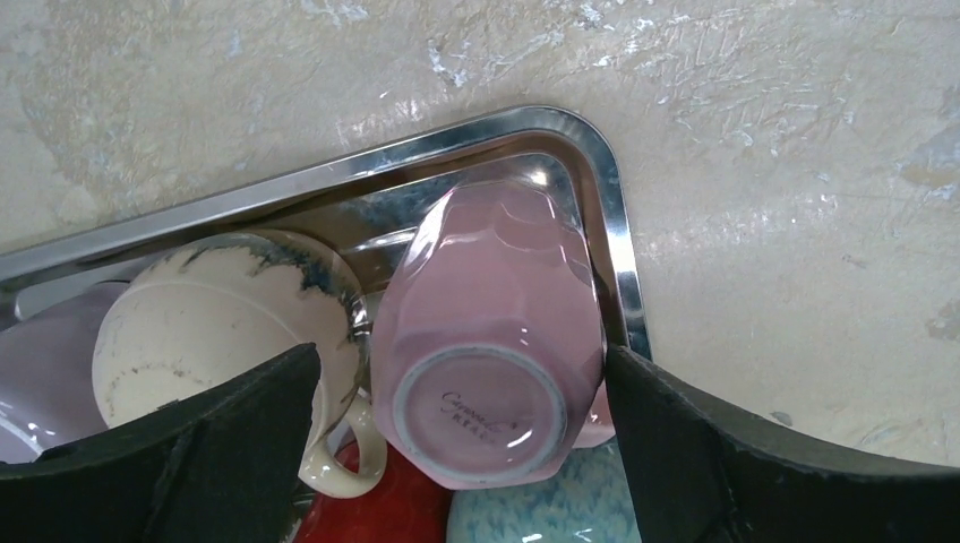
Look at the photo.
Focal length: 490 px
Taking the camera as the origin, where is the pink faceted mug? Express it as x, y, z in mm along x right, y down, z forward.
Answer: (0, 15, 122)
